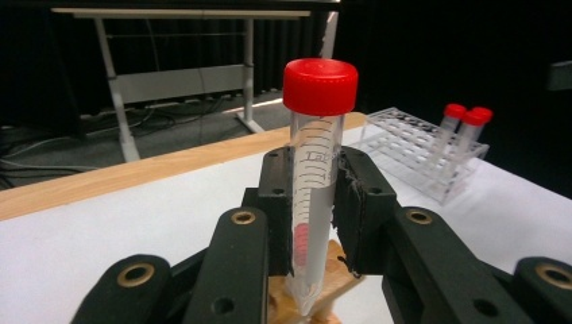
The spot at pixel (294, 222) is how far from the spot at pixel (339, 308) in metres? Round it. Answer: 0.2 metres
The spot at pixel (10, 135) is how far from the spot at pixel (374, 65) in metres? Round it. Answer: 2.0 metres
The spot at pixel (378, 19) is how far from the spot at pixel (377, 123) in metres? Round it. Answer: 1.0 metres
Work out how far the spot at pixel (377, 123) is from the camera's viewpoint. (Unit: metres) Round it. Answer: 0.4 metres
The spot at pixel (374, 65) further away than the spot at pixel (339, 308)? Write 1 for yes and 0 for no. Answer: 1
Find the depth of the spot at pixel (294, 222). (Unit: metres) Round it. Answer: 0.1 metres
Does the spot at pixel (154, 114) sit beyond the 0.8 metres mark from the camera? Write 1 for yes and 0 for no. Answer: 1
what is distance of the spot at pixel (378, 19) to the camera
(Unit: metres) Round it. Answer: 1.2 metres
